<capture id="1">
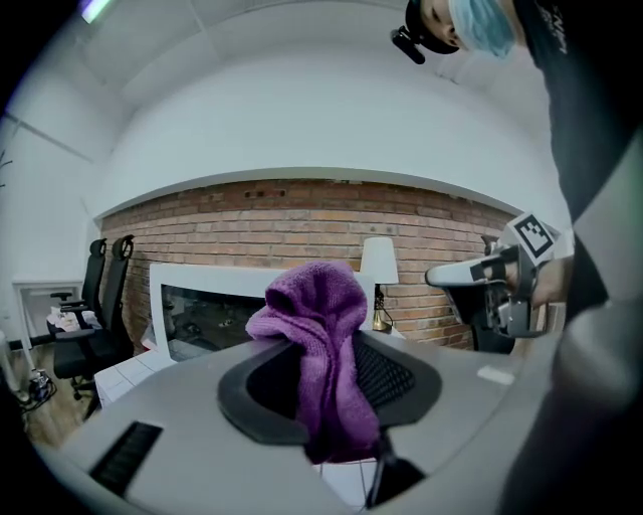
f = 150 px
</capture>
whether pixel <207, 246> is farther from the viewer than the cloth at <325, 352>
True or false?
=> True
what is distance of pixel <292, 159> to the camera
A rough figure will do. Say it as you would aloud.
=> Fifty-nine centimetres
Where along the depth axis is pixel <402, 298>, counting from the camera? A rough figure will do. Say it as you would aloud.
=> Sixty-eight centimetres
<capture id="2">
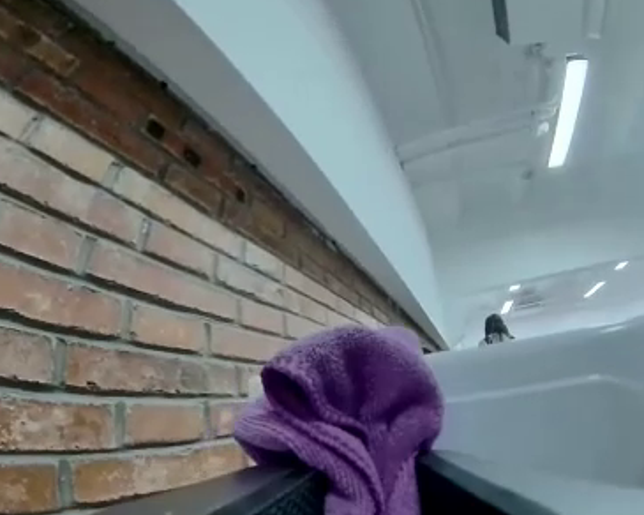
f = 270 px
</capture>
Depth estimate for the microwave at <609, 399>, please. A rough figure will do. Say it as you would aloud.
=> Six centimetres
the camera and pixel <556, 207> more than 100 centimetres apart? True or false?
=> True
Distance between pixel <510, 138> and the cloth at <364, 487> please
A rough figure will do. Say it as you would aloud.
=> Two hundred seventy-four centimetres
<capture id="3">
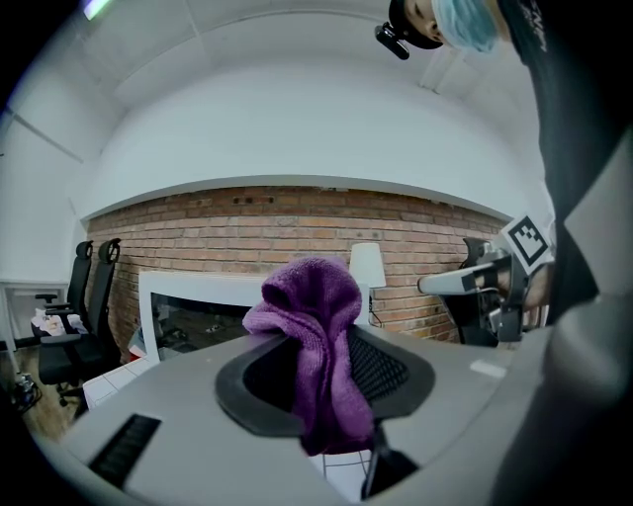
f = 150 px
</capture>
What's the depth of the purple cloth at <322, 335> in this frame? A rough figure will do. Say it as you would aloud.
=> Nine centimetres
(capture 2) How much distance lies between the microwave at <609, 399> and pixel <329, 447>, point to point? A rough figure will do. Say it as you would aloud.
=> Thirteen centimetres
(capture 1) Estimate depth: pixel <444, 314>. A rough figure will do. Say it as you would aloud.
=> Sixty-seven centimetres
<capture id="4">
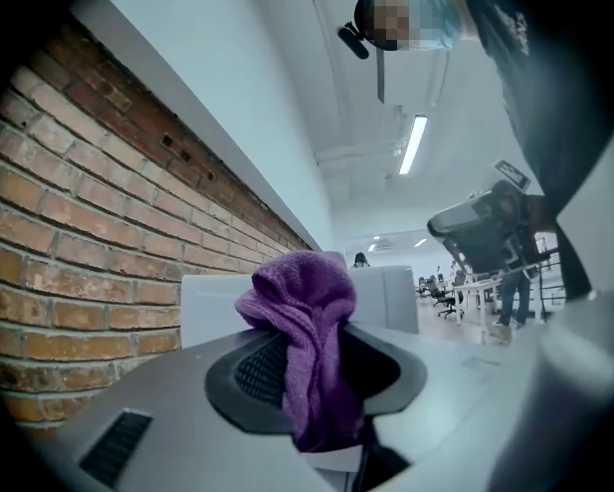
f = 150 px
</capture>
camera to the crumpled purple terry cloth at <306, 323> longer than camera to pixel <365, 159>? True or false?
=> False
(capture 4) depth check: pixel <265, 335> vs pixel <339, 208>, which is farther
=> Pixel <339, 208>
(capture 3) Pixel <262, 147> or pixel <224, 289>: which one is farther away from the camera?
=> Pixel <262, 147>
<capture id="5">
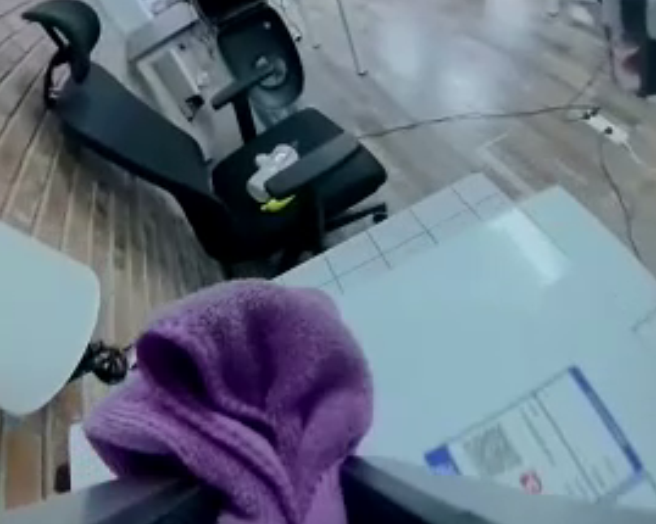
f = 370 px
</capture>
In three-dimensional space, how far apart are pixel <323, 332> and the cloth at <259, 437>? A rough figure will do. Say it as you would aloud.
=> Three centimetres
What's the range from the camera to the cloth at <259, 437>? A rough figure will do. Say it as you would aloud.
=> Eight centimetres
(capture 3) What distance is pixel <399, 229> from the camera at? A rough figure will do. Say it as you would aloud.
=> Seventy-five centimetres
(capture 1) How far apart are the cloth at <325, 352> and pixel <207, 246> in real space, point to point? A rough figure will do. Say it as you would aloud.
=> Eighty-nine centimetres
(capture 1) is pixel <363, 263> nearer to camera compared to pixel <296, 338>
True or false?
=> False
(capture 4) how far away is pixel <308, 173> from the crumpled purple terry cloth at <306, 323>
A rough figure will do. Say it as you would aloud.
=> One hundred sixty-seven centimetres
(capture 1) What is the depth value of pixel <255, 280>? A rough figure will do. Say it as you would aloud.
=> Twenty centimetres
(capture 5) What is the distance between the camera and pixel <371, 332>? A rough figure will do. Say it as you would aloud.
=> Sixteen centimetres
